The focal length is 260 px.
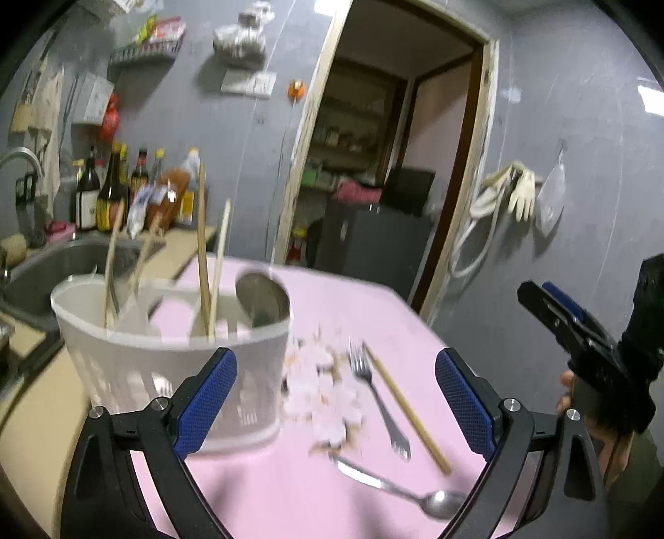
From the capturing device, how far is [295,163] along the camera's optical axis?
0.770 metres

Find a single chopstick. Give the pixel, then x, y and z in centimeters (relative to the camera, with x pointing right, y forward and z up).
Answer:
(405, 411), at (8.4, 26.4, -15.5)

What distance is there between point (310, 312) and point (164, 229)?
0.519 meters

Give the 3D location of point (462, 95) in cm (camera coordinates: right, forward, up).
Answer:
(78.3, 109.1, 111.5)

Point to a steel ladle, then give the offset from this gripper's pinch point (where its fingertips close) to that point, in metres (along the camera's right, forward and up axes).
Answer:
[262, 299], offset (-0.048, 0.039, 0.021)

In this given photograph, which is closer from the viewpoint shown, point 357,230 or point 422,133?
point 357,230

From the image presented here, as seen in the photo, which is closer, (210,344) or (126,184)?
(210,344)

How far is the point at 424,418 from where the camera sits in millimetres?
254

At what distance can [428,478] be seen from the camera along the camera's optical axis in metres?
0.177

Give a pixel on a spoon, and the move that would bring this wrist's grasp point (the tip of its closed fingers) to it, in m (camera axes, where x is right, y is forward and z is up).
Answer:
[392,489], offset (0.053, 0.034, -0.151)

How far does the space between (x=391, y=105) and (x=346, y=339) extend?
222.1cm

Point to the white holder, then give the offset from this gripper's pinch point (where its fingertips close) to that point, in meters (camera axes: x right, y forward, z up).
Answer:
(174,353), offset (-0.085, -0.017, -0.005)

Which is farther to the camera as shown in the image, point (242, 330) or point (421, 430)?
point (421, 430)

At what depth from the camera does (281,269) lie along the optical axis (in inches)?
22.12

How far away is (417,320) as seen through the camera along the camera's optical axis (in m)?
0.494

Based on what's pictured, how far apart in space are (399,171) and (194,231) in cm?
140.4

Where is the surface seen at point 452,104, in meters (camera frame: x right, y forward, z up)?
(0.752, 1.193, 1.103)

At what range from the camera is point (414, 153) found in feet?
5.450

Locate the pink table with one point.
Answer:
(291, 498)

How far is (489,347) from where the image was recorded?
0.875m

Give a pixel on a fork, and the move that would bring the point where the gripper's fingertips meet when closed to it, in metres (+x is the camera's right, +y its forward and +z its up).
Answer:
(376, 398), offset (0.051, 0.147, -0.107)

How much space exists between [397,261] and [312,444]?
130.0 centimetres

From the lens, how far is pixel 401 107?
176.7 cm
